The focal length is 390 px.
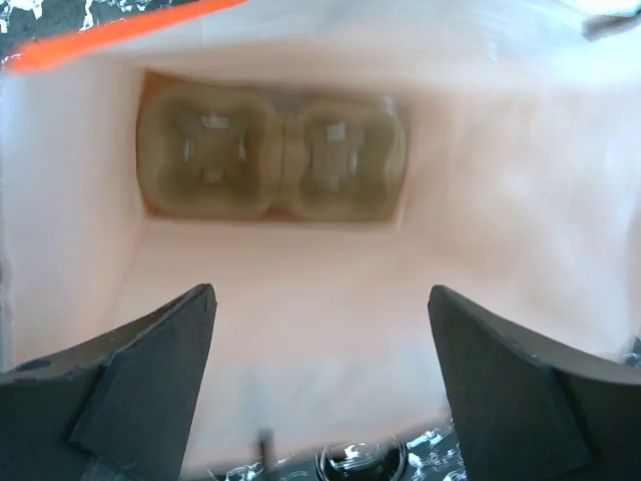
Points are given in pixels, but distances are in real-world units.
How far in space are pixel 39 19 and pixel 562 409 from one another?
0.390 meters

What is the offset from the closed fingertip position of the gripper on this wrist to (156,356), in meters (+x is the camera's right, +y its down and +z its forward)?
(-0.040, 0.008, -0.052)

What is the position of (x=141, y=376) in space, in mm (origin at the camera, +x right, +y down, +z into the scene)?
(-42, 30, 89)

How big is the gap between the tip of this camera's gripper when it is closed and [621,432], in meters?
0.105

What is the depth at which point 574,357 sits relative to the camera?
8.2 centimetres

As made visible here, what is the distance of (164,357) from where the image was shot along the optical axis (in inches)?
3.98

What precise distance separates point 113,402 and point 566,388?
0.084 m

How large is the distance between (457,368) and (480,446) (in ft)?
0.074

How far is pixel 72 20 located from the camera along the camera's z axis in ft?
0.964

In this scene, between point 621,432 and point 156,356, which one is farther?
point 156,356

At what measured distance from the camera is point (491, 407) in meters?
0.092

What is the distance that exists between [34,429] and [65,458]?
12mm

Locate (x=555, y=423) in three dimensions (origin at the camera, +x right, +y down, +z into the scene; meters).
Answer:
(0.039, 0.031, 0.066)

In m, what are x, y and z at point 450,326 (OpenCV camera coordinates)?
(0.039, 0.025, 0.123)

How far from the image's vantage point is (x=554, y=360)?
7.9cm

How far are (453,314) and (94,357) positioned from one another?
0.317ft

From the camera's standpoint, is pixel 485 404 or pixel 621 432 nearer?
pixel 621 432

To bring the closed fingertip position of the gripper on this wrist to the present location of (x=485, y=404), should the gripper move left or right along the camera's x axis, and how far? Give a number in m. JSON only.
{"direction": "right", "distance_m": 0.041}

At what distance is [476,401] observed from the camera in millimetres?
101

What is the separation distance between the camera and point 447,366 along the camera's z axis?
0.411 feet

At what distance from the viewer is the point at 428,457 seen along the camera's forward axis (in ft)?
1.682

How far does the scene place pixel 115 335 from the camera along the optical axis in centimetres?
9.7
